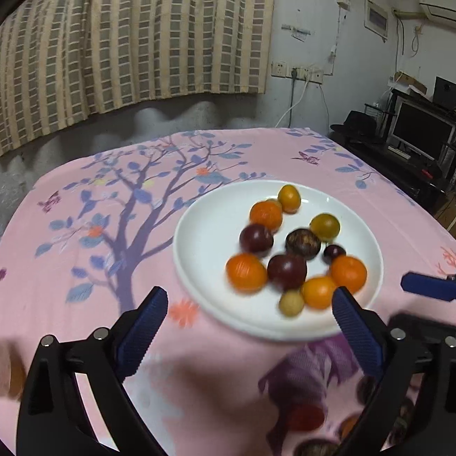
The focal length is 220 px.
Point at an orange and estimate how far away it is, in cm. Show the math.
Position in the image: (246, 273)
Edges: (235, 255), (256, 292)
Size in pixels = sqrt((256 - 235)^2 + (292 - 255)^2) = 43 px
Real size: about 4.2 cm
Distance from the camera = focal length * real size / size in pixels = 220 * 4.2 / 43 = 21.5 cm
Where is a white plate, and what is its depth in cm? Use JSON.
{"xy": [200, 260], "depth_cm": 24.5}
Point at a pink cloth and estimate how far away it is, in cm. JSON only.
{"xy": [77, 218], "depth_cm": 28.8}
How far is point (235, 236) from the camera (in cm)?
28.6
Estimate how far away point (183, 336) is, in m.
0.183
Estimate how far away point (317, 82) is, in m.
1.001
